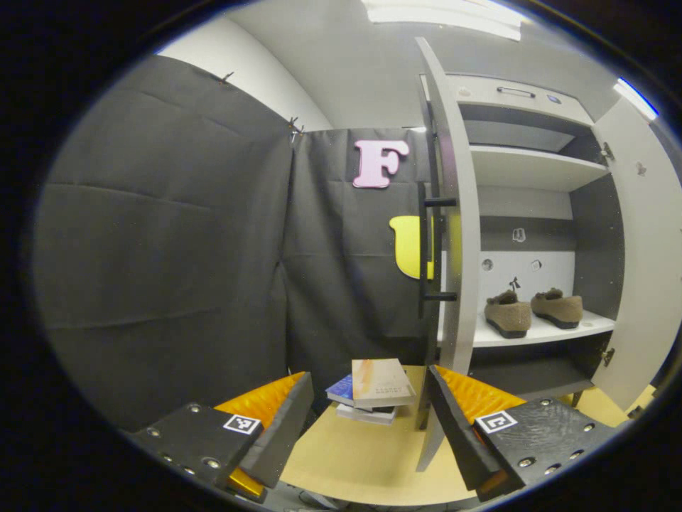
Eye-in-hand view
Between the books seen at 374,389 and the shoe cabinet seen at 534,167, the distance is 91.5 cm.
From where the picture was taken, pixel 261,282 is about 96.5 cm away.
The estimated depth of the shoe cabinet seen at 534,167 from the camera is 37.9 cm.
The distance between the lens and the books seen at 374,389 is 64.7 cm.
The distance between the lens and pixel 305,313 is 106.1 cm.
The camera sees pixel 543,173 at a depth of 39.0 cm.
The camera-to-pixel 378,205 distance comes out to 97.4 cm.
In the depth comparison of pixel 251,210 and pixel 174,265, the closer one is pixel 174,265.
